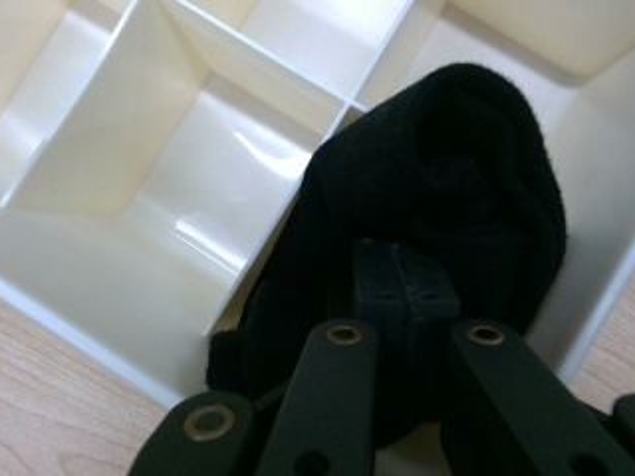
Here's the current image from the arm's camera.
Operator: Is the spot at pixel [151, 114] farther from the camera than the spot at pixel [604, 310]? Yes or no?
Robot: yes
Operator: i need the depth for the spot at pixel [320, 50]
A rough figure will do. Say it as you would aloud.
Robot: fifteen centimetres
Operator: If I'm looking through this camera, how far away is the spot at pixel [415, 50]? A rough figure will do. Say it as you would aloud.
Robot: fourteen centimetres
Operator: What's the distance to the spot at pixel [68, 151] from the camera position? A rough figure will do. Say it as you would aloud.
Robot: eleven centimetres
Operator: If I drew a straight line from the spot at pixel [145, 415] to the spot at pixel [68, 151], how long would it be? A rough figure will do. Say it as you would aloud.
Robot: nine centimetres
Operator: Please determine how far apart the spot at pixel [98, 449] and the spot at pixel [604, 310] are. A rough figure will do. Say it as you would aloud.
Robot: sixteen centimetres
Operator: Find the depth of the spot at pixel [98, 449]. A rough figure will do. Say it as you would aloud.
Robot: fifteen centimetres
